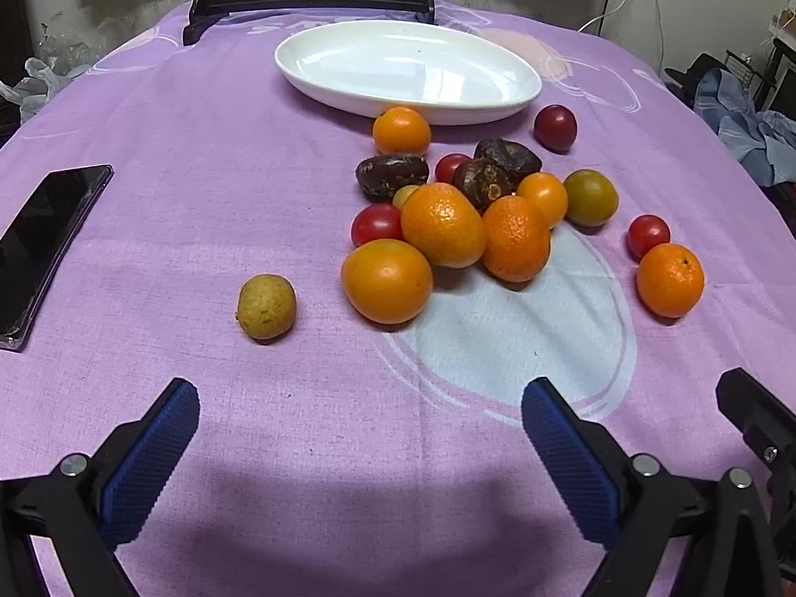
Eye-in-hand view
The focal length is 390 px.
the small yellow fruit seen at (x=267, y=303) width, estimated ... 26 mm
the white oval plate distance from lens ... 368 mm
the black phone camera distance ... 183 mm
